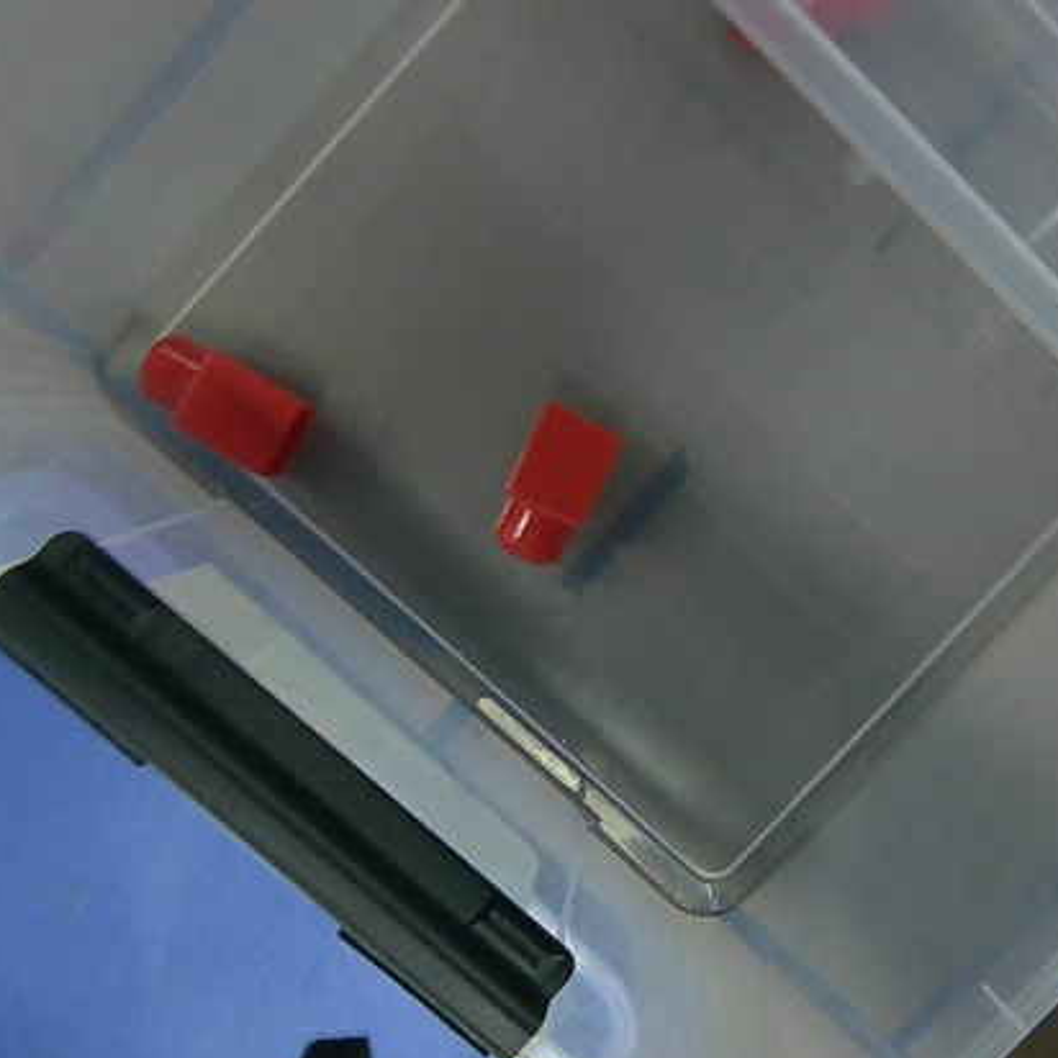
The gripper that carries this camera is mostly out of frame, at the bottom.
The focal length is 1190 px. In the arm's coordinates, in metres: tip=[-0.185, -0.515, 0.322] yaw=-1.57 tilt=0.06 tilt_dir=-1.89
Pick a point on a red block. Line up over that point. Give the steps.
Red block: at (219, 399)
Going straight down, the gripper lands at: (633, 664)
Error right in the image ≈ -0.148 m
Error up in the image ≈ 0.104 m
Image right, in the arm's axes = (cos(yaw), sin(yaw)) = (cos(-1.57), sin(-1.57)) = (0.001, -1.000)
Image up, in the arm's axes = (-sin(yaw), cos(yaw)) = (1.000, 0.001)
Move = error right × image right + error up × image up = -0.148 × (0.001, -1.000) + 0.104 × (1.000, 0.001) = (0.104, 0.148) m
New position = tip + move = (-0.185, -0.515) + (0.104, 0.148) = (-0.081, -0.367) m
Distance to move = √(0.104² + 0.148²) = 0.181 m
Already lined up (within 0.02 m)? 0.181 ≥ 0.02, so no
